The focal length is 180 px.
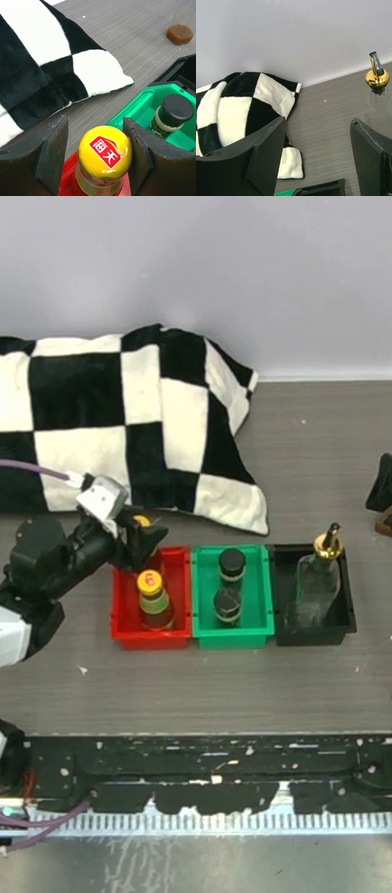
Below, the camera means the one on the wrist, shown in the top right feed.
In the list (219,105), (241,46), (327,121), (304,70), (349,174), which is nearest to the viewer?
(349,174)

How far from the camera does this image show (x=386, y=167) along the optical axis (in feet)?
0.213

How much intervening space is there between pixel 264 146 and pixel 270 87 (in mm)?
524

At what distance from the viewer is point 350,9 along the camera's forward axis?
53.7 cm

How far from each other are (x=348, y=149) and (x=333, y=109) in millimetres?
155

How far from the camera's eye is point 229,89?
1.824ft

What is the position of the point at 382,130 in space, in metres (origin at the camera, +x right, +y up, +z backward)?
(0.161, -0.059, -0.302)

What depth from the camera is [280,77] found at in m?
0.725

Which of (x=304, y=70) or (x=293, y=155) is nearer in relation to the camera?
(x=293, y=155)

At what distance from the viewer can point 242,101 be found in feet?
1.715

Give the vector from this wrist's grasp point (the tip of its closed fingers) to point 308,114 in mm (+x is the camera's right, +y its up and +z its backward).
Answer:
(31, -37, -464)

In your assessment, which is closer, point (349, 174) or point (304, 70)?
point (349, 174)

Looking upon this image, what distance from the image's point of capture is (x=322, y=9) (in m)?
0.543

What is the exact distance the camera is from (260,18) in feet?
1.890

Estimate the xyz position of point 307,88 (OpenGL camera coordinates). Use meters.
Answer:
(0.057, 0.040, -0.710)

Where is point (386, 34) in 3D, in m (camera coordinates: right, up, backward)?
(0.325, 0.225, -0.578)

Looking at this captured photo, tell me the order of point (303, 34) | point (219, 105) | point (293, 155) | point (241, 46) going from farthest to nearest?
1. point (241, 46)
2. point (303, 34)
3. point (219, 105)
4. point (293, 155)

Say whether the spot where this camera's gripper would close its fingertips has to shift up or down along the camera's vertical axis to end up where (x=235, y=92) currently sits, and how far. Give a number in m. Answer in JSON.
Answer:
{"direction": "up", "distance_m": 0.035}

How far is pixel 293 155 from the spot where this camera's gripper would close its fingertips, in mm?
352

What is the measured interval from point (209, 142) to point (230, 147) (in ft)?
1.436

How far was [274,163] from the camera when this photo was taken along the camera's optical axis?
4.71 inches

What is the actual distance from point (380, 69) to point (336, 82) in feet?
1.435

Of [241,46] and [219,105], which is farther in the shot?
[241,46]

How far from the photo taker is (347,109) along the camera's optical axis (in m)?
0.556

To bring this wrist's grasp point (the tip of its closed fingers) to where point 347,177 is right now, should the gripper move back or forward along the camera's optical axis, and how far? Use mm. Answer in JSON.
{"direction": "forward", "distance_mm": 269}

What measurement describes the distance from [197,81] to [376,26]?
704 mm

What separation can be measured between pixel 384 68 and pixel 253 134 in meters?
0.628
